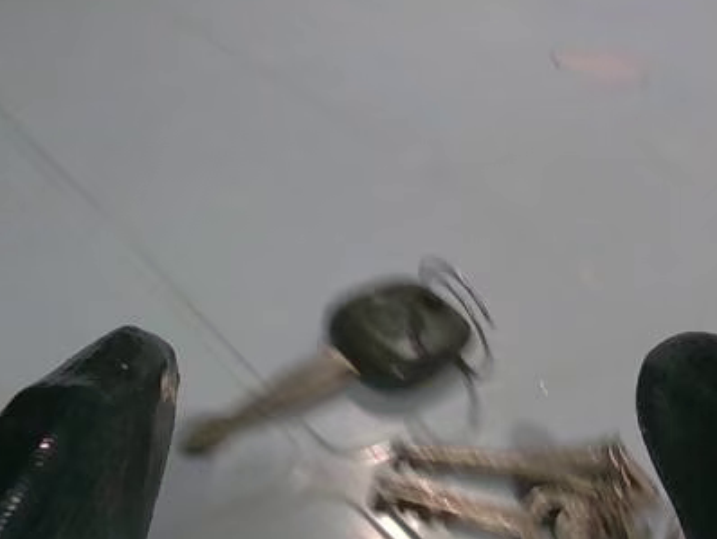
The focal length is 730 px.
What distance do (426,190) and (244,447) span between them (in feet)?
0.456

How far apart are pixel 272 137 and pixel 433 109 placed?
0.267ft

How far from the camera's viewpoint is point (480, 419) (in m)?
0.179

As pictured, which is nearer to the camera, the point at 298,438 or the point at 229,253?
the point at 298,438

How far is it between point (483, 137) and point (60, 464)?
0.273 metres

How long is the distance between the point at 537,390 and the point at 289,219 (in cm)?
10.2

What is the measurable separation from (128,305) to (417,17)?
0.998ft

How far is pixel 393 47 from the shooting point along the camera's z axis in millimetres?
395

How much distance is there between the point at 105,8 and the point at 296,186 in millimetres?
203

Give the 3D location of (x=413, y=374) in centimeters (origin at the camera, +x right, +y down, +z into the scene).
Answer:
(1.3, 2.6, 17.8)

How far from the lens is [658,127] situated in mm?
348

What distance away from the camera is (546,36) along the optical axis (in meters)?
0.438

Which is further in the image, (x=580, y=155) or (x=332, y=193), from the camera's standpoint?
(x=580, y=155)

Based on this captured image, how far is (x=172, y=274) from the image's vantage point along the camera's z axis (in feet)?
0.704

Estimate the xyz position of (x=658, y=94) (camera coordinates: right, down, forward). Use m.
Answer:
(0.154, -0.089, 0.384)

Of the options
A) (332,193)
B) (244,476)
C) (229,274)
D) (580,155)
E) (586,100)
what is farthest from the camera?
(586,100)

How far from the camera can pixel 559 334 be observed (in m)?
0.208

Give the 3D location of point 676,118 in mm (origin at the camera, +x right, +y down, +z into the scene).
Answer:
(152, -72, 359)

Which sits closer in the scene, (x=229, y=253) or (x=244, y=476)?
(x=244, y=476)

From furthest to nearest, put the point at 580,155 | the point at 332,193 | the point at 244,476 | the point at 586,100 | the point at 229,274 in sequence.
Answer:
the point at 586,100
the point at 580,155
the point at 332,193
the point at 229,274
the point at 244,476

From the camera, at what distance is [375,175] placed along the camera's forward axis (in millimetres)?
278

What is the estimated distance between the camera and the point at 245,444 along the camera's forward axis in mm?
165

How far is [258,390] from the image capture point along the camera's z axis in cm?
17.9
